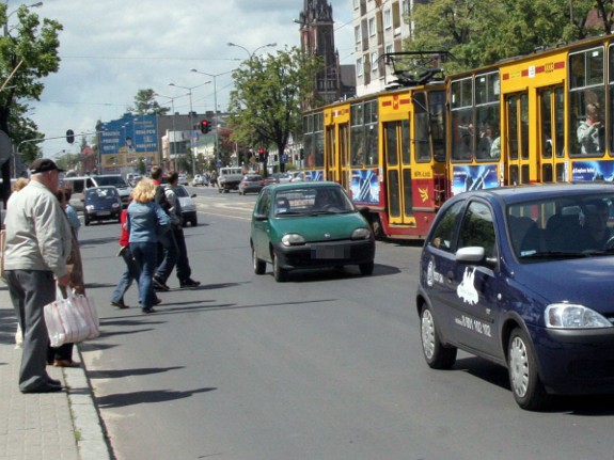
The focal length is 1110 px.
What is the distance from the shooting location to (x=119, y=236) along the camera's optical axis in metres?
38.7

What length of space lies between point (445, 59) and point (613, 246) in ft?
168

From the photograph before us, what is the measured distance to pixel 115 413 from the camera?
8413 millimetres

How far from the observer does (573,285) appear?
712 cm

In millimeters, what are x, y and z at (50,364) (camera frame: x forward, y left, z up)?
(10233, 2370, -1244)

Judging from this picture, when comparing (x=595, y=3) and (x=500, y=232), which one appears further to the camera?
(x=595, y=3)

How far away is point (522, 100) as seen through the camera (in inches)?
727

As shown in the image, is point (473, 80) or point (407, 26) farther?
point (407, 26)

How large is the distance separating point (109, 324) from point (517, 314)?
770 centimetres

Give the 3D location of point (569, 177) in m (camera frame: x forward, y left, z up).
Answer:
(16.81, -3.99, 0.79)

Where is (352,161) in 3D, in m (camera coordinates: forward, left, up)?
(27.53, -1.14, 1.70)

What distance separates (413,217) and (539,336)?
662 inches

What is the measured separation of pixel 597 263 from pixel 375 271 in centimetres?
1156

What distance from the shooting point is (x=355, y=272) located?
19047mm

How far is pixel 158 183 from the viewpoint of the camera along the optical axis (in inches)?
663

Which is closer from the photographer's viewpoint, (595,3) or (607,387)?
(607,387)

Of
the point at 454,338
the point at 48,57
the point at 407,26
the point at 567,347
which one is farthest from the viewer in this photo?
the point at 407,26

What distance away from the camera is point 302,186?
18812mm

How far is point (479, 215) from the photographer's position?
8.56 meters

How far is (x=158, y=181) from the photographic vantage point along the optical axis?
16.9m

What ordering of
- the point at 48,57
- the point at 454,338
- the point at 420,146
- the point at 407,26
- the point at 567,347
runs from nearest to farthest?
the point at 567,347
the point at 454,338
the point at 420,146
the point at 48,57
the point at 407,26

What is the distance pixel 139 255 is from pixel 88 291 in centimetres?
445

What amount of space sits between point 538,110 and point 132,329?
791 centimetres
